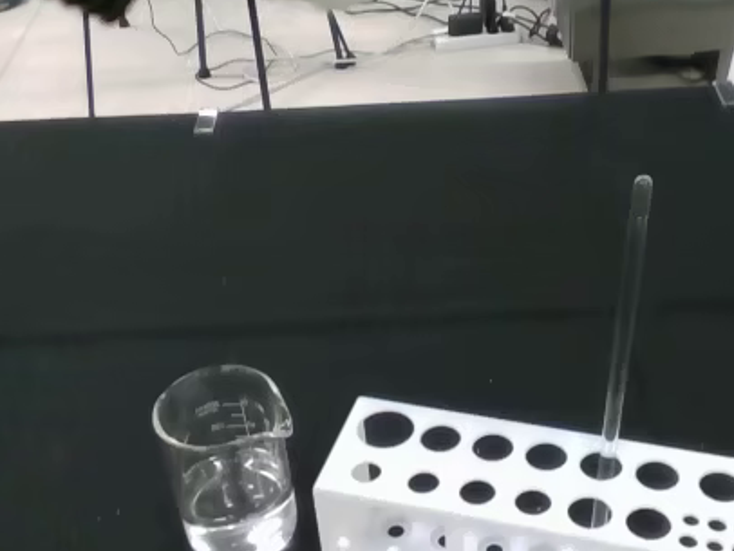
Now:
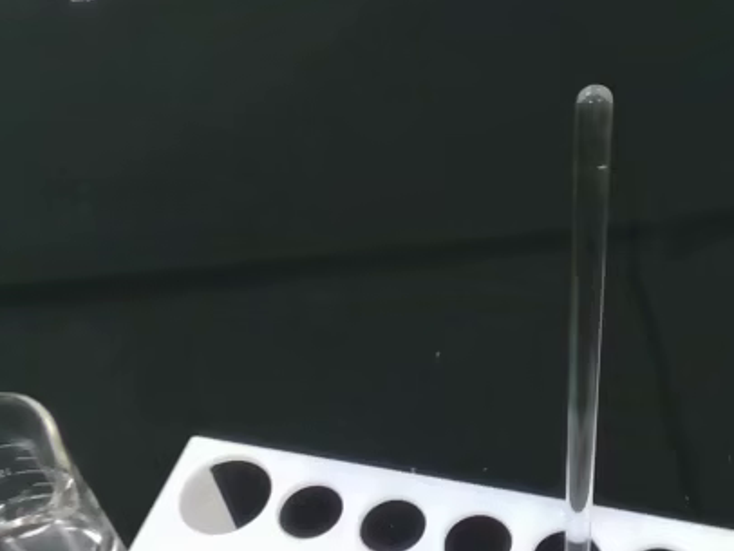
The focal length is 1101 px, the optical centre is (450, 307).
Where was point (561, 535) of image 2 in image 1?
[597, 454]
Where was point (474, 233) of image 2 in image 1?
[512, 305]
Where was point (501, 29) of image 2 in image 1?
[524, 171]
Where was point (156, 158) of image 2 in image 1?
[275, 246]
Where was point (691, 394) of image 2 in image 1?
[666, 410]
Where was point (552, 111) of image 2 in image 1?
[560, 226]
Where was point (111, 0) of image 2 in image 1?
[224, 135]
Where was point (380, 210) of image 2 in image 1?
[443, 287]
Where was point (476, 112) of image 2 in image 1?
[509, 226]
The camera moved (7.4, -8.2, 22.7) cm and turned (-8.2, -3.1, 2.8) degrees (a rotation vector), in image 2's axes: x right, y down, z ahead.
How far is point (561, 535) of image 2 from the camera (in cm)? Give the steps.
Same point in image 1: (597, 454)
Lens distortion: small
Corrected for the turn = (597, 454) rotated by (8.2, 3.1, -2.8) degrees = (660, 287)
Disparity in y = 287 - 535 = -248 px
Pixels from centre = 287 - 307 = -20 px
Depth = (focal length * move down - pixels from centre * move ahead) / disparity = (1101 * (-8.2) - (-20) * 22.7) / (-248) = (-9028.2 - (-454)) / (-248) = -8574.2 / (-248) = 34.6 cm
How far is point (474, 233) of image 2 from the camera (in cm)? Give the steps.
Same point in image 1: (512, 305)
Lens distortion: small
Corrected for the turn = (512, 305) rotated by (8.2, 3.1, -2.8) degrees = (569, 141)
Disparity in x = 569 - 474 = 95 px
Pixels from centre = 569 - 450 = 119 px
Depth = (focal length * move right - pixels from centre * move ahead) / disparity = (1101 * 7.4 - 119 * 22.7) / 95 = (8147.4 - 2701.3) / 95 = 5446.1 / 95 = 57.3 cm
